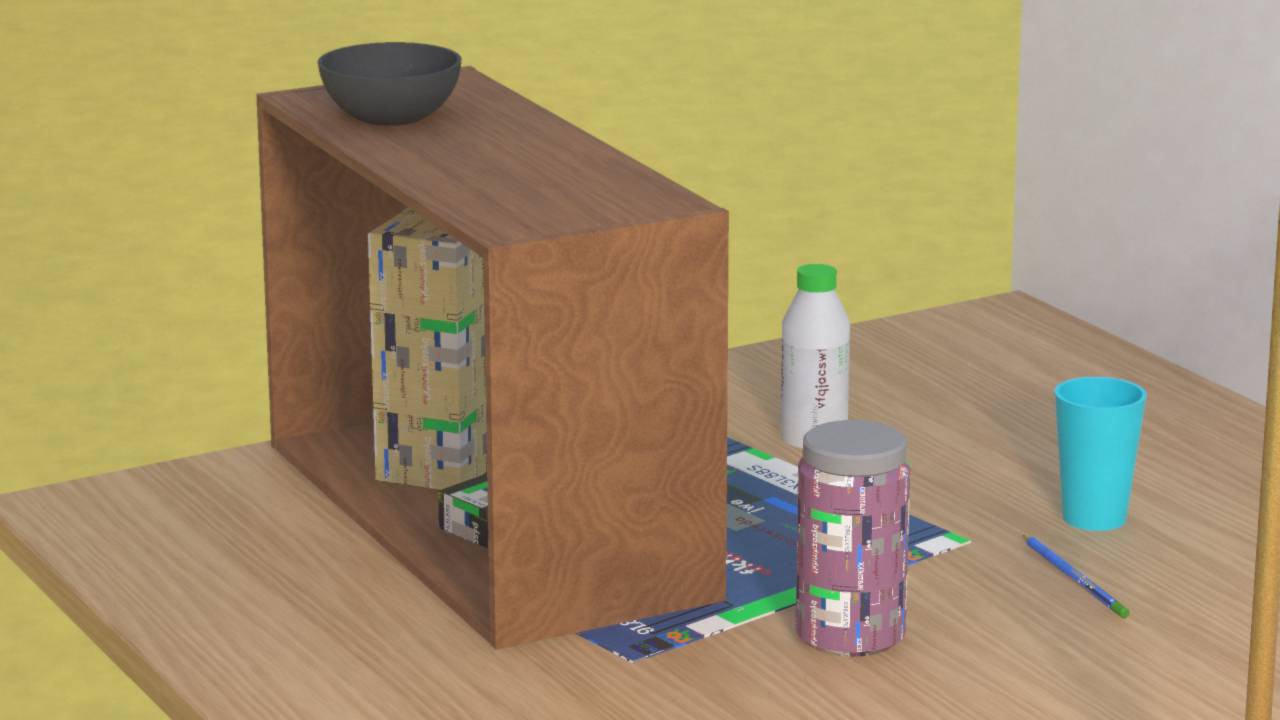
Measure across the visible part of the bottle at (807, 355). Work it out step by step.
Real size: about 5.0 cm
Edges: (782, 355), (848, 356)
Apparent size = sqrt((848 - 782)^2 + (356 - 355)^2) = 66 px
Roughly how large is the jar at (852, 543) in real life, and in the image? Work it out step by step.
Real size: about 15.4 cm
Edges: (851, 656), (854, 420)
Apparent size = sqrt((854 - 851)^2 + (656 - 420)^2) = 236 px
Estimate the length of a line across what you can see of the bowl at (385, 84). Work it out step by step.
Real size: about 9.3 cm
Edges: (323, 84), (455, 84)
Apparent size = 455 - 323 = 132 px
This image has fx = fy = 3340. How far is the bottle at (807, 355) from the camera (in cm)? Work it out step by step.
Depth = focal length * real size / apparent size = 3340 * 5.0 / 66 = 253.0 cm
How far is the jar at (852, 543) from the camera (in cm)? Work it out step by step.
Depth = focal length * real size / apparent size = 3340 * 15.4 / 236 = 217.9 cm
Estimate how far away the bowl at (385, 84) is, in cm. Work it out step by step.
Depth = focal length * real size / apparent size = 3340 * 9.3 / 132 = 235.3 cm
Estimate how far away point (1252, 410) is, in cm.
262.0
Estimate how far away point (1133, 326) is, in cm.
276.1
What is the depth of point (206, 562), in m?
2.344
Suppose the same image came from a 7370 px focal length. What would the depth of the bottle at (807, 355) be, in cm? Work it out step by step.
Depth = focal length * real size / apparent size = 7370 * 5.0 / 66 = 558.3 cm
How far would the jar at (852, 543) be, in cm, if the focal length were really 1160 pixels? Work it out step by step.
Depth = focal length * real size / apparent size = 1160 * 15.4 / 236 = 75.7 cm
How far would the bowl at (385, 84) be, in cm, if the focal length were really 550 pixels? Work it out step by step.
Depth = focal length * real size / apparent size = 550 * 9.3 / 132 = 38.8 cm
